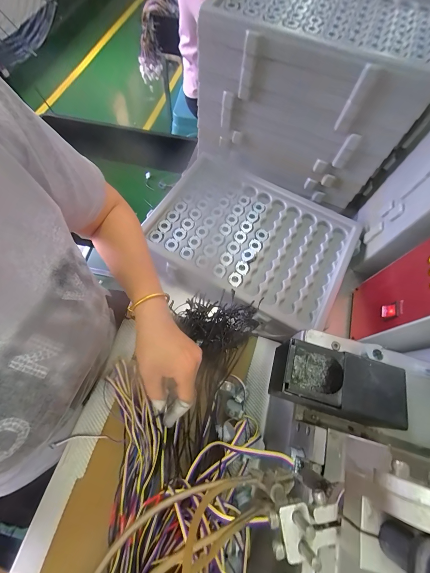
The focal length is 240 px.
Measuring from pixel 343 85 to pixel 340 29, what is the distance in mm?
118

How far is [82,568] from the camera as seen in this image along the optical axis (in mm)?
295

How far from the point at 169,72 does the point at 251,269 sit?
1.851 m

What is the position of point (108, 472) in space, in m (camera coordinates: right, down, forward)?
(-0.163, 0.285, 0.375)

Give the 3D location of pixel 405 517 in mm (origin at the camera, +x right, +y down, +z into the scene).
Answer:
(73, 89, 94)

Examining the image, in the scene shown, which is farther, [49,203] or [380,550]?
[49,203]

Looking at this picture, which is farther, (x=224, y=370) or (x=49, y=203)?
(x=224, y=370)

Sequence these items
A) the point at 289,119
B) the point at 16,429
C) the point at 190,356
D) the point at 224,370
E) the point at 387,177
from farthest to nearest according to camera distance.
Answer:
the point at 387,177 > the point at 289,119 > the point at 224,370 > the point at 190,356 > the point at 16,429

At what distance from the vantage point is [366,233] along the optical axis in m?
0.518

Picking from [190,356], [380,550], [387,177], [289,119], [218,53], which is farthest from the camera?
[387,177]

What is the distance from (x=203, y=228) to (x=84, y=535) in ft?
1.649

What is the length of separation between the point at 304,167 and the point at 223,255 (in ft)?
0.946

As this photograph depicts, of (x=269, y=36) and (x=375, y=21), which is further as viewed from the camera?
(x=375, y=21)

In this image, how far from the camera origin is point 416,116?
41.4 cm

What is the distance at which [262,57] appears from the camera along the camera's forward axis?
412 millimetres

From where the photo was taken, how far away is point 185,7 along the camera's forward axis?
2.720 ft

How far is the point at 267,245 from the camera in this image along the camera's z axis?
502mm

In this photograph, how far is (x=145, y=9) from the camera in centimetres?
131.7

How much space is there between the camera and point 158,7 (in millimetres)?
1348

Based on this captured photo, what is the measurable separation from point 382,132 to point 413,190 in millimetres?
129

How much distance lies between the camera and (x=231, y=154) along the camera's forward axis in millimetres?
589

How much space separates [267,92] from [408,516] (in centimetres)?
57.8

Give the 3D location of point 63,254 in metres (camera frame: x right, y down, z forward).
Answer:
(-0.133, -0.029, 0.216)
